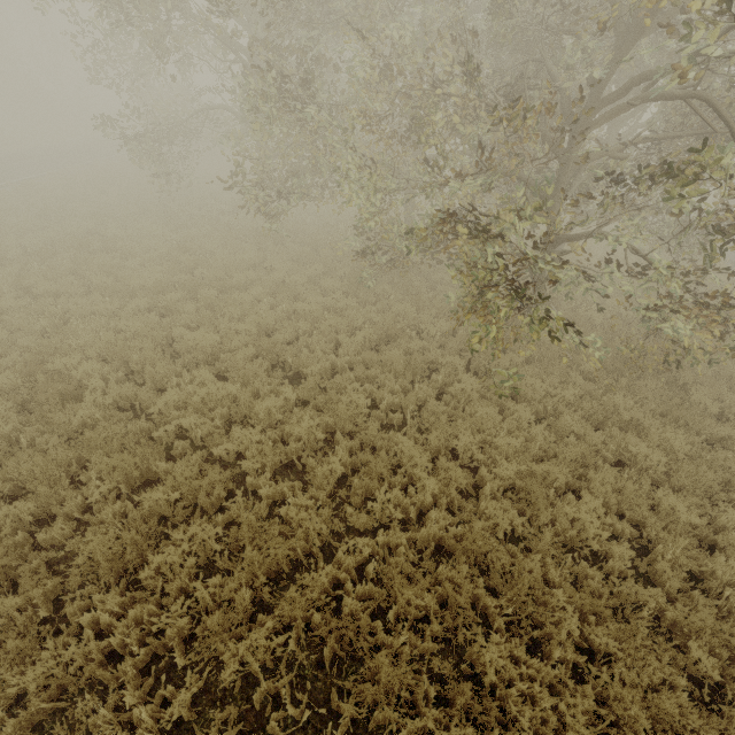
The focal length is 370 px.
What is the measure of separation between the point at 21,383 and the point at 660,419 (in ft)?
41.1

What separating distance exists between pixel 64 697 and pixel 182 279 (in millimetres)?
10042

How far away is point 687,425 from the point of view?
24.4 feet

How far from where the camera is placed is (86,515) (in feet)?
16.7

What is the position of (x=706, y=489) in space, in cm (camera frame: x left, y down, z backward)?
(-558, 201, -604)

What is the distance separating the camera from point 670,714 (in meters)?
3.56

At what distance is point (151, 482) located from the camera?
5996 mm

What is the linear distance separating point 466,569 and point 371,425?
2.67 metres

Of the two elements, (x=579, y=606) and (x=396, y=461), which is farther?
(x=396, y=461)

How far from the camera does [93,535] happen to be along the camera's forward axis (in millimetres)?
4887

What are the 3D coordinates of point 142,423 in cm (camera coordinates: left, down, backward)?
(400, 99, -654)

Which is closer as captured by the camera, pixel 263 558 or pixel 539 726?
pixel 539 726

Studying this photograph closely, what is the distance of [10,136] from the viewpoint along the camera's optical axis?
30.9 meters

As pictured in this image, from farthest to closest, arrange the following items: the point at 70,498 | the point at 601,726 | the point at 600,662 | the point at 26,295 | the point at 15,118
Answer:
the point at 15,118 > the point at 26,295 > the point at 70,498 > the point at 600,662 > the point at 601,726

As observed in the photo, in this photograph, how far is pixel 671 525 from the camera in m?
5.55

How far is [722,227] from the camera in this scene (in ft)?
19.1

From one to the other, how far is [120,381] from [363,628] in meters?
6.82

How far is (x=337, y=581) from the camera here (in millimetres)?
4871

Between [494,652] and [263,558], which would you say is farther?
[263,558]

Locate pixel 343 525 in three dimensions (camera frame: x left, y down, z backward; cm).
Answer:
(36, 239, -555)

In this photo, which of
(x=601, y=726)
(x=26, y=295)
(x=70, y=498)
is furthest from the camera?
(x=26, y=295)
